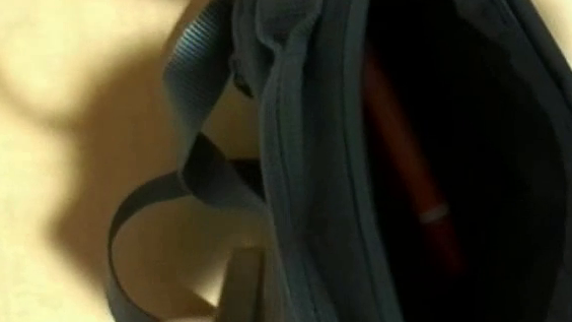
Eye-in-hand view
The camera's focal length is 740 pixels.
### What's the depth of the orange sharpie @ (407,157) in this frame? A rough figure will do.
The distance between the camera and the orange sharpie @ (407,157) comes out to 0.30 m.

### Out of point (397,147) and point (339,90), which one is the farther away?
Given point (397,147) and point (339,90), the farther one from the lens is point (397,147).

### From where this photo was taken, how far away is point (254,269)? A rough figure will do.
Point (254,269) lies at roughly 0.14 m from the camera.

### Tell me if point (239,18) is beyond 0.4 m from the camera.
No.

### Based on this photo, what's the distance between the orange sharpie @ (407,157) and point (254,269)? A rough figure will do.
The distance separating the orange sharpie @ (407,157) and point (254,269) is roughly 0.16 m.

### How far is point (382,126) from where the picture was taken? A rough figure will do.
In this image, the depth of point (382,126) is roughly 0.30 m.

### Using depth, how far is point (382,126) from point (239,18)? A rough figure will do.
distance from point (382,126) to point (239,18) is roughly 0.07 m

